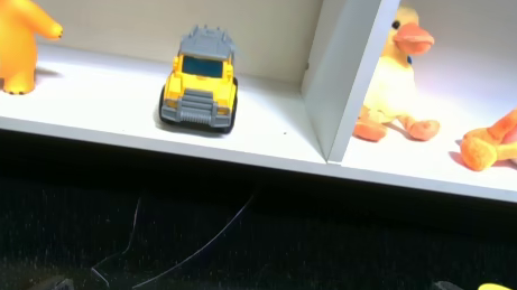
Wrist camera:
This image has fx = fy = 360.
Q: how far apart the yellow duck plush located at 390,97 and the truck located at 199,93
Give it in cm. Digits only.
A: 19.1
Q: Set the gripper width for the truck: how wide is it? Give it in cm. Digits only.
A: 5.2
